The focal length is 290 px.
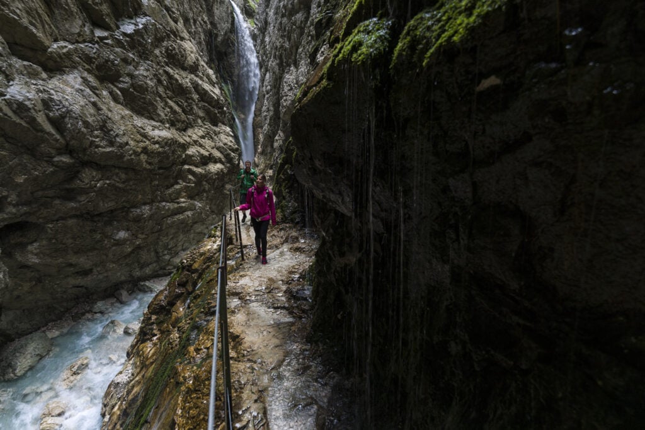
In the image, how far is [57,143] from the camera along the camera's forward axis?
9859mm

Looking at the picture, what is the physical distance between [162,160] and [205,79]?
6.70 meters

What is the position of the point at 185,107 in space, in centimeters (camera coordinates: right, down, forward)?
(-719, -565, 1520)

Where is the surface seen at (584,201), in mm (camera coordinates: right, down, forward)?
(1394, -74, 1543)

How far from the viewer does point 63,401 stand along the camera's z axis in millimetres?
9352

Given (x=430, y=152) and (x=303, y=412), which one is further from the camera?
(x=303, y=412)

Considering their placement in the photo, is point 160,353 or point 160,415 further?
point 160,353

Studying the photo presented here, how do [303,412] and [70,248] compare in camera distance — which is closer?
[303,412]

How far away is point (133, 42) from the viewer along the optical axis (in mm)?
12469

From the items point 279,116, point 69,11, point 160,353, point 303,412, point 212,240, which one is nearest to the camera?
point 303,412

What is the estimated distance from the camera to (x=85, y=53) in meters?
10.8

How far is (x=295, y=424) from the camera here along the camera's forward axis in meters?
3.38

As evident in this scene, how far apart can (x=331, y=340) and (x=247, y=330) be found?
145cm

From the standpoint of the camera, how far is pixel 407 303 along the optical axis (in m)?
2.84

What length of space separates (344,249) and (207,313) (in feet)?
9.16

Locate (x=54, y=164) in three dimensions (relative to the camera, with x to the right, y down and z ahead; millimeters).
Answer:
(-9367, -1783, 10125)

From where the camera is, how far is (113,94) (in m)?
11.8

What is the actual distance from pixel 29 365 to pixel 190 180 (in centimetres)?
951

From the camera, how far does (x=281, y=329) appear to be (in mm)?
4797

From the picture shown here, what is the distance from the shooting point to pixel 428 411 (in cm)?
265

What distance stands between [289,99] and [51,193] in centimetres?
951

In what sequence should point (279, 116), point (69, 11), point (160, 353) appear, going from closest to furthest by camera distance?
point (160, 353), point (69, 11), point (279, 116)

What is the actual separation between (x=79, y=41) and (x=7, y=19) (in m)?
2.14
